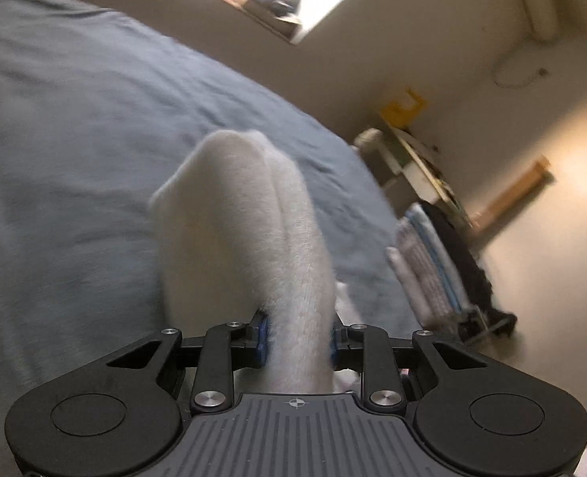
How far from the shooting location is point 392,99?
5.921 ft

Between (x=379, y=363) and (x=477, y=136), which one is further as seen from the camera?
(x=477, y=136)

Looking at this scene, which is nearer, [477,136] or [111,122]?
[111,122]

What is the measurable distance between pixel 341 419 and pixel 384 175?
6.011 ft

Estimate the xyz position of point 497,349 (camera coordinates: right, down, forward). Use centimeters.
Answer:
(120.5, 65.2, 137.1)

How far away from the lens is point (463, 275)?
0.623m

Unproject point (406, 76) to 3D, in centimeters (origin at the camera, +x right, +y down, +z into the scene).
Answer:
(75.0, -109.1, 168.1)

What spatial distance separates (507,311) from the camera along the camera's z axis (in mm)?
1390

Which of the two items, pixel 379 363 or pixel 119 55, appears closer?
pixel 379 363

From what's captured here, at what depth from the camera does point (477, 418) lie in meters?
0.049

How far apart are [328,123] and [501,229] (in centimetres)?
130.9

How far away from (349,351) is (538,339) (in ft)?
6.104

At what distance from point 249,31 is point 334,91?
652 millimetres

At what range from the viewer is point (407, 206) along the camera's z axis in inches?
64.32

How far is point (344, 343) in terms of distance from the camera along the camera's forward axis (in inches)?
4.15

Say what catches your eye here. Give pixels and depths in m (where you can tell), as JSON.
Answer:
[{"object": "yellow box", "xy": [402, 106], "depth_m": 1.695}, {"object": "bedcover", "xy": [78, 139], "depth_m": 0.302}, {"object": "white garment", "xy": [241, 227]}]

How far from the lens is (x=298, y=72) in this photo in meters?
1.542

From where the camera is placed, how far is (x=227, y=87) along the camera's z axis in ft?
2.403
